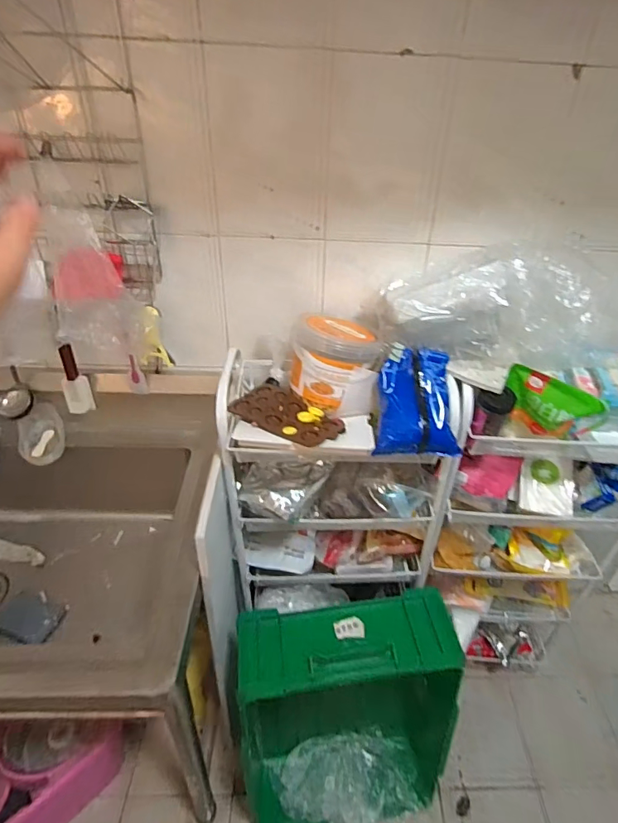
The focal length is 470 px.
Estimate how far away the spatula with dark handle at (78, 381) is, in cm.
99.4
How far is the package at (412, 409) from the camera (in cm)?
82.6
